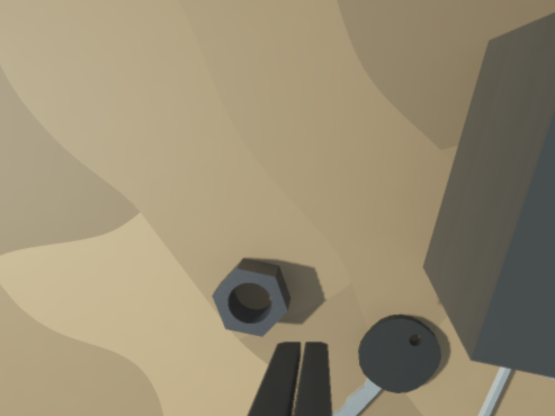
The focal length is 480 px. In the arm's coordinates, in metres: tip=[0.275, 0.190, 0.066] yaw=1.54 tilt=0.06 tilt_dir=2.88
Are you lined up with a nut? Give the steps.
Nut: pixel (243, 313)
Going straight down, the gripper lands at: (312, 286)
Error right in the picture ≈ -0.020 m
Error up in the picture ≈ -0.007 m
Picture right, in the arm's axes = (cos(yaw), sin(yaw)) = (cos(1.54), sin(1.54)) = (0.031, 1.000)
Picture up, in the arm's axes = (-sin(yaw), cos(yaw)) = (-1.000, 0.031)
Move = error right × picture right + error up × picture up = -0.020 × (0.031, 1.000) + (-0.007) × (-1.000, 0.031) = (0.006, -0.020) m
Target = tip + move = (0.275, 0.190) + (0.006, -0.020) = (0.281, 0.170) m
Distance to move = √(0.006² + (-0.020)²) = 0.021 m
Lined up (within 0.02 m)? 0.021 ≥ 0.02, so no
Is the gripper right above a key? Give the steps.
Key: pixel (391, 363)
Going straight down, the gripper lands at: (312, 286)
Error right in the picture ≈ 0.025 m
Error up in the picture ≈ -0.024 m
Picture right, in the arm's axes = (cos(yaw), sin(yaw)) = (cos(1.54), sin(1.54)) = (0.031, 1.000)
Picture up, in the arm's axes = (-sin(yaw), cos(yaw)) = (-1.000, 0.031)
Move = error right × picture right + error up × picture up = 0.025 × (0.031, 1.000) + (-0.024) × (-1.000, 0.031) = (0.025, 0.024) m
Target = tip + move = (0.275, 0.190) + (0.025, 0.024) = (0.300, 0.214) m
Distance to move = √(0.025² + 0.024²) = 0.035 m
Lined up (within 0.02 m)? 0.035 ≥ 0.02, so no
